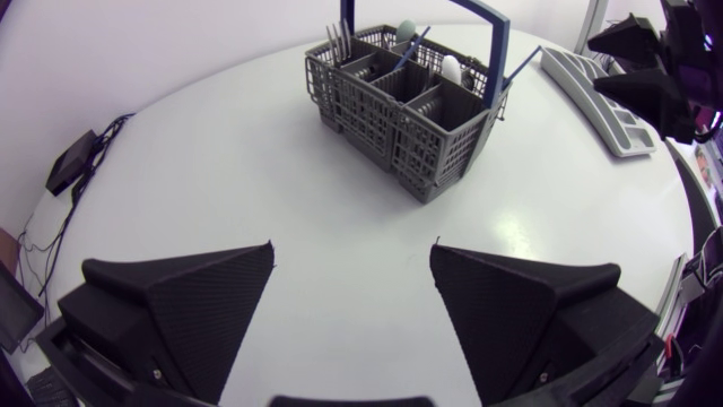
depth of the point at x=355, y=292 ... 24.2 centimeters
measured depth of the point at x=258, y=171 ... 34.2 centimeters
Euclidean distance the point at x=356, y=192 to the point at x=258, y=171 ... 14.3 centimeters
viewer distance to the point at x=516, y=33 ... 62.8 centimeters
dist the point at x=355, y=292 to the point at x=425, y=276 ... 7.4 centimeters
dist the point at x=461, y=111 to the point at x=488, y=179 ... 10.8 centimeters
